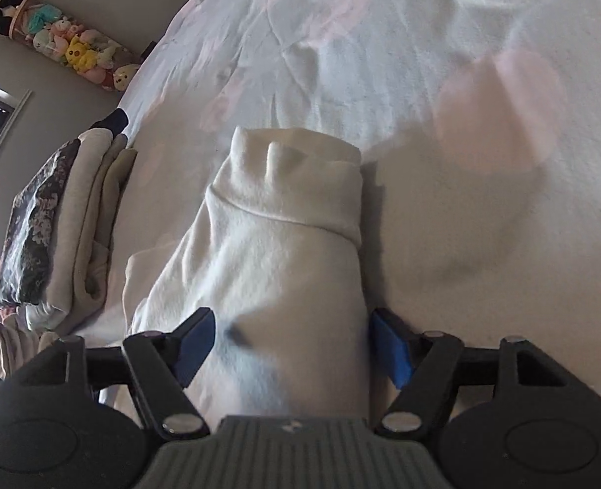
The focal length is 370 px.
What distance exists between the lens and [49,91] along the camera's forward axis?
156.7cm

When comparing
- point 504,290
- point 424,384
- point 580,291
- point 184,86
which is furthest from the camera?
point 184,86

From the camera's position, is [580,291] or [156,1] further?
[156,1]

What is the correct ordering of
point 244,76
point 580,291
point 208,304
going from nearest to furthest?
point 580,291 → point 208,304 → point 244,76

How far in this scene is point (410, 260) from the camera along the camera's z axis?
0.152 m

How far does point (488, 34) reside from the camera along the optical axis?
0.155 m

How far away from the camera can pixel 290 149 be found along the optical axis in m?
0.166

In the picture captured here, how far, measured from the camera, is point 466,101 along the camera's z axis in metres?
0.154

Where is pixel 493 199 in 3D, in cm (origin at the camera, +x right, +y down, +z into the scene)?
(7.7, -1.7, 13.3)

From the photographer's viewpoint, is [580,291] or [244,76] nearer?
[580,291]

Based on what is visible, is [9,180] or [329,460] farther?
[9,180]

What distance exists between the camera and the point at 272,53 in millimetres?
321

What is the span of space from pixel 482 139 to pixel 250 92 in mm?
235

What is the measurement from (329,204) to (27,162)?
189.3 centimetres

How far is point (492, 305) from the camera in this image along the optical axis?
0.120 meters

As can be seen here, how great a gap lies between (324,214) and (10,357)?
46.0 cm

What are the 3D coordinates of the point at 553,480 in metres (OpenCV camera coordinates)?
(0.038, 0.036, 0.038)

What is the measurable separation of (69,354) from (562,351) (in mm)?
142

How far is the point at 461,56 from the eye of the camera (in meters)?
0.165

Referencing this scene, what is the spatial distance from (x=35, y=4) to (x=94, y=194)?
1.863 m

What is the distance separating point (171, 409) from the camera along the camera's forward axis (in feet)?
0.202

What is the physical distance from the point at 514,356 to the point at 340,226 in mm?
93

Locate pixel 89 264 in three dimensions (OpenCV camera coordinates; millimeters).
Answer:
(-275, 29, 430)
